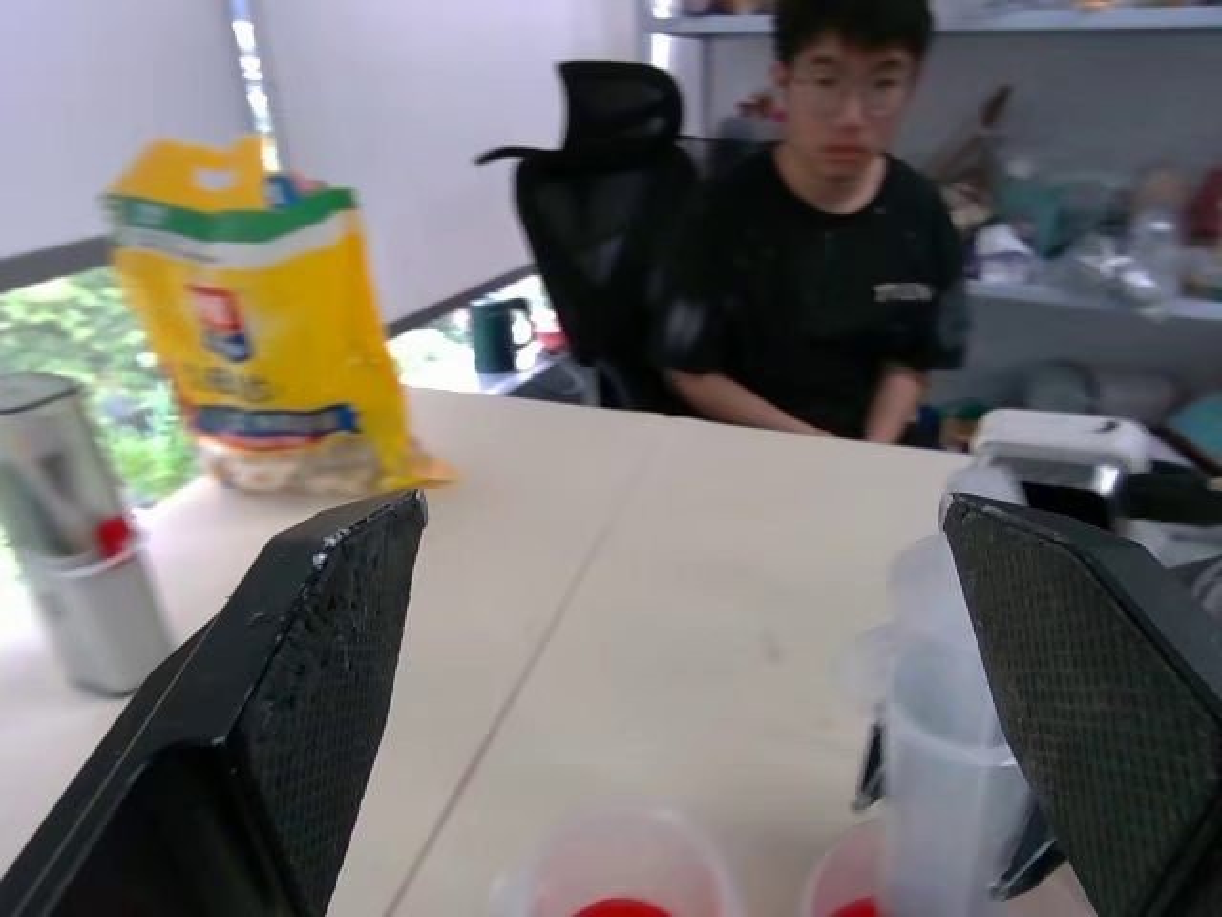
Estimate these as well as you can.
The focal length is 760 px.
How long is the yellow bag physically?
=> Around 27.3cm.
Could a parallel gripper set to 8cm close around the yellow bag?
=> No.
Identify whichever of the person and the yellow bag lies farther from the camera.
=> The person.
